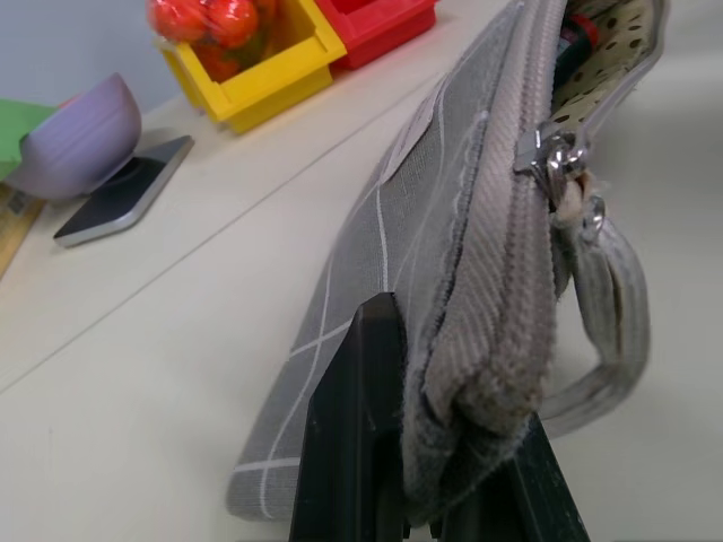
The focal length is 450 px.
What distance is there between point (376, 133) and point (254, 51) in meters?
0.177

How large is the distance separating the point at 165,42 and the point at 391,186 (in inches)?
12.50

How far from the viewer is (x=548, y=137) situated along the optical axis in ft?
0.203

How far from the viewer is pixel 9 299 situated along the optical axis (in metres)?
0.306

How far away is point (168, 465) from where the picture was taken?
14.7 centimetres

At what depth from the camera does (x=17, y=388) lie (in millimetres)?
218

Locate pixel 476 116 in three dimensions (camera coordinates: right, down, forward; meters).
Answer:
(0.020, -0.027, 0.078)

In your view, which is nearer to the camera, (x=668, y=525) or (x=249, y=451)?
(x=668, y=525)

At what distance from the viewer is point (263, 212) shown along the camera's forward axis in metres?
0.266

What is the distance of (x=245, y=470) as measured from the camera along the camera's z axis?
12.5 cm

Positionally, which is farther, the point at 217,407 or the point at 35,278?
the point at 35,278

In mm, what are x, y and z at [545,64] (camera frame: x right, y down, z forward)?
(31, -35, 76)

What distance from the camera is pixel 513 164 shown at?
0.063 metres

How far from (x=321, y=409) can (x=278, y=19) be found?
16.43 inches

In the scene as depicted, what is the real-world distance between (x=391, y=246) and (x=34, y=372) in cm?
21.3

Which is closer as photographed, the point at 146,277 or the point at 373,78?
the point at 146,277

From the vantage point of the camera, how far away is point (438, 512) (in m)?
0.062
